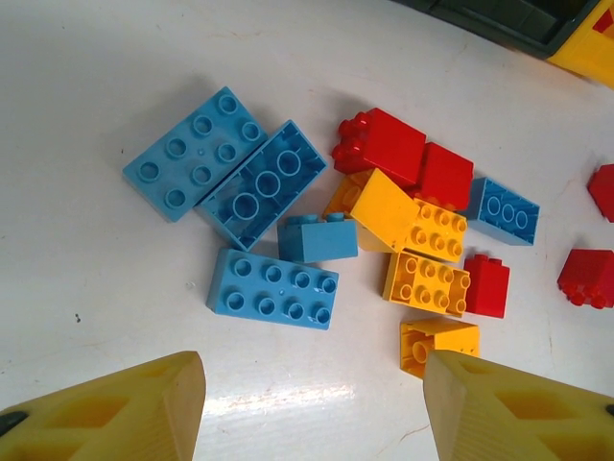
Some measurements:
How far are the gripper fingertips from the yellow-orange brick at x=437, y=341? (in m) 0.155
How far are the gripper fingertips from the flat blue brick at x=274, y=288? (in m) 0.098
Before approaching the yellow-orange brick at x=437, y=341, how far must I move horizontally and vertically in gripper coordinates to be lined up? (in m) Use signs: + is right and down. [0.076, 0.085]
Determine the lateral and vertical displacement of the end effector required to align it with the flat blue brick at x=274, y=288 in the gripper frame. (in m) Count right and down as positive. [-0.019, 0.037]
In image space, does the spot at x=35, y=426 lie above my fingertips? no
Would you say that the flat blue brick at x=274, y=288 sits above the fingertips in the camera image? yes
